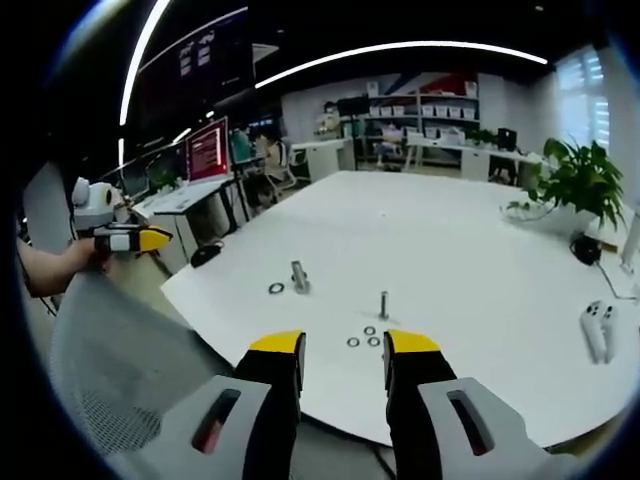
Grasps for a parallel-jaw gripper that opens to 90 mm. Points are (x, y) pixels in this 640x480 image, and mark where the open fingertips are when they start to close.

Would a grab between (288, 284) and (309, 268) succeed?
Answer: Yes

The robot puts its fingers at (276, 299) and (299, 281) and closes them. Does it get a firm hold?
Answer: No

